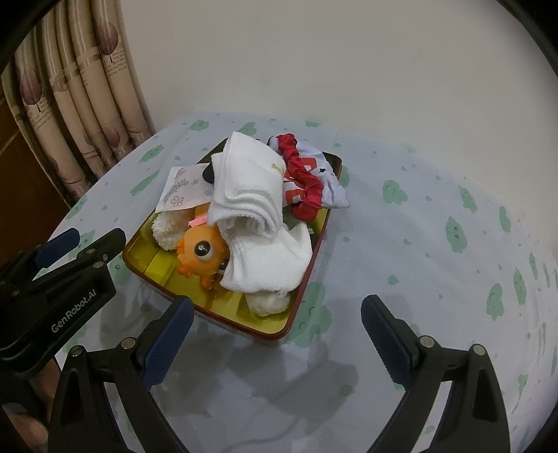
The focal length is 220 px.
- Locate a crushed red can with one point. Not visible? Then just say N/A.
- N/A
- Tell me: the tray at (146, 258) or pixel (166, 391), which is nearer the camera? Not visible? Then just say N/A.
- Pixel (166, 391).
